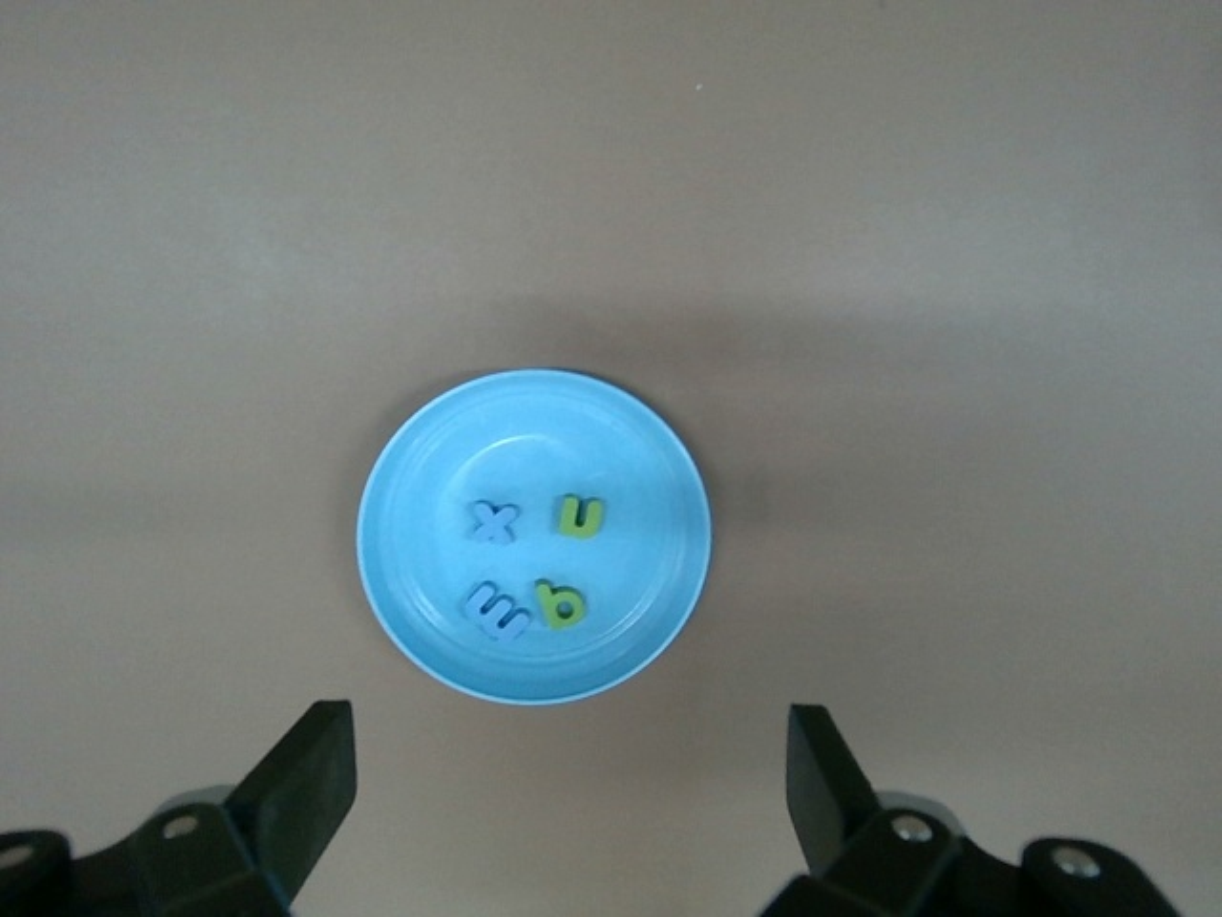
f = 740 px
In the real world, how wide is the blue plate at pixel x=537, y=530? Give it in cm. 19.8
